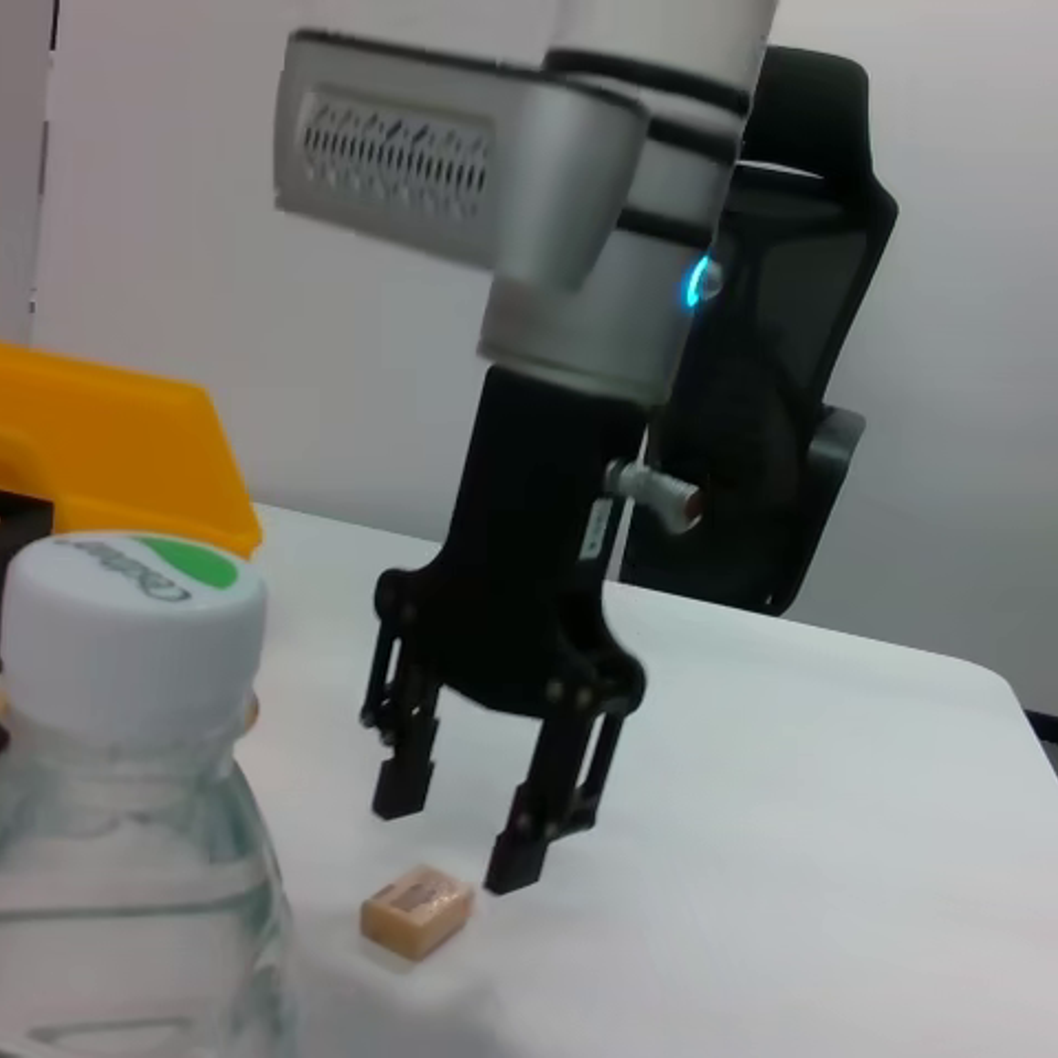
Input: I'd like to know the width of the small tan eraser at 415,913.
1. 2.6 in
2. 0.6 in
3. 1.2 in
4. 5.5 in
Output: 3
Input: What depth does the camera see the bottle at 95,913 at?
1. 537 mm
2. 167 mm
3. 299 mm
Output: 2
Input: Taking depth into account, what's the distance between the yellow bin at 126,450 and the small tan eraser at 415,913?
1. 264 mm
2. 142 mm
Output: 1
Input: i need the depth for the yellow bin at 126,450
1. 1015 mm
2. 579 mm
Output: 2
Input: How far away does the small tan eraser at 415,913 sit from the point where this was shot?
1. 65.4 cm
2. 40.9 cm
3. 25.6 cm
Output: 2
